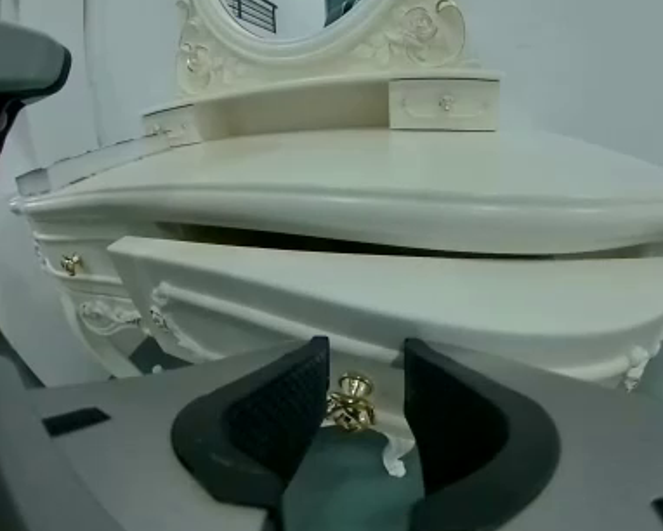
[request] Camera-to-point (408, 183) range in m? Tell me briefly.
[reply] It's roughly 0.119 metres from the lens.
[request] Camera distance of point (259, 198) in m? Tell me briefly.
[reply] 0.148 metres or so.
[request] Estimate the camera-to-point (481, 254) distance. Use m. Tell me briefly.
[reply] 0.116 metres or so.
